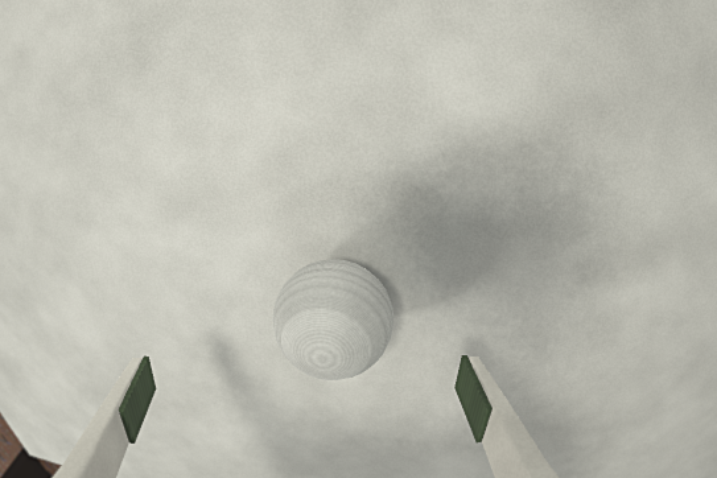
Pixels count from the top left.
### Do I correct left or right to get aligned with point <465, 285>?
Right.

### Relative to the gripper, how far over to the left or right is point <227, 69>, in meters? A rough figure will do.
0.03 m to the left.

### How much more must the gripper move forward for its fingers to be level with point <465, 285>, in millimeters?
31 mm.

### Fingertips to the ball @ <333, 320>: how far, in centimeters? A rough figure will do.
2 cm.

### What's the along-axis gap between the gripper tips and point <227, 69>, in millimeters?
43 mm.

